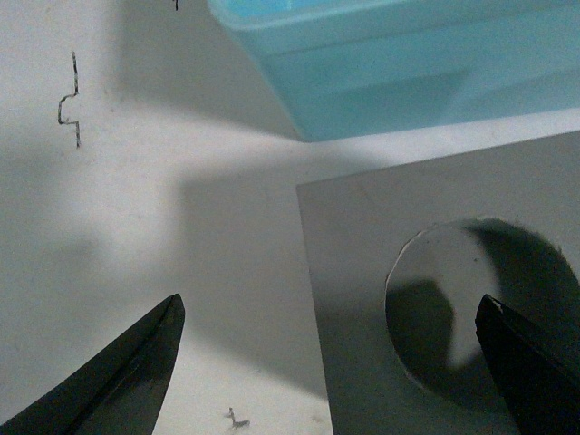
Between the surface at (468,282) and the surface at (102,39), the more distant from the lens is the surface at (102,39).
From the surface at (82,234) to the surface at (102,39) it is thirteen centimetres.
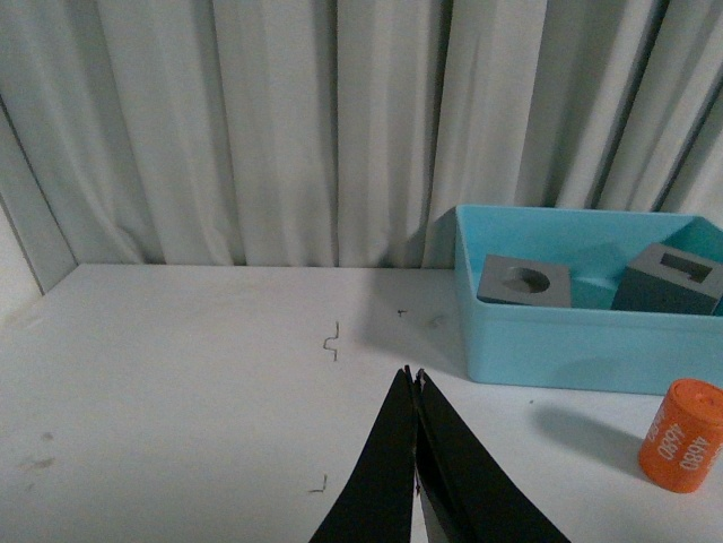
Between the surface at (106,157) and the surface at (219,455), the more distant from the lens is the surface at (106,157).
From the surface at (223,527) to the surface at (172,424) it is twelve centimetres.
